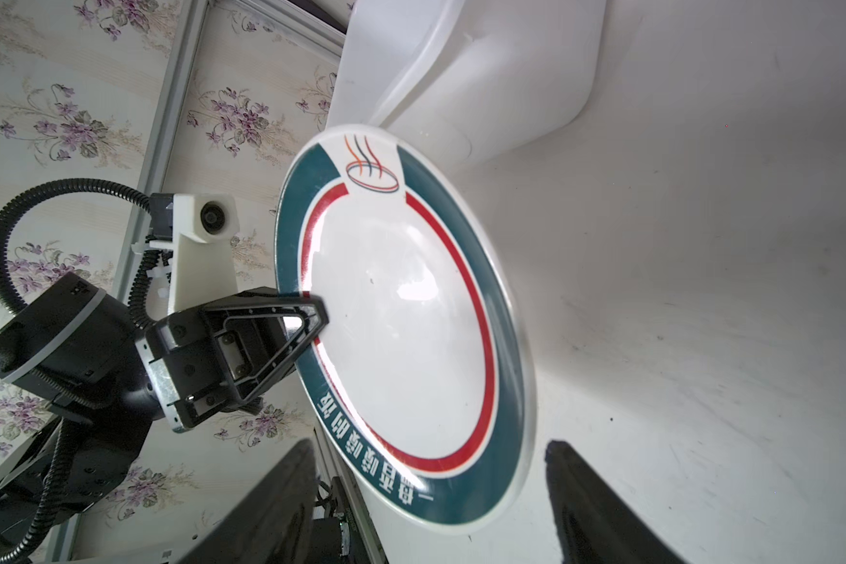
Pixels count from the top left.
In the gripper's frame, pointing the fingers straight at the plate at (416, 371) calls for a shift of 5 millimetres to the left and 30 millimetres down.
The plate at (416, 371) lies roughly 72 millimetres from the fingertips.
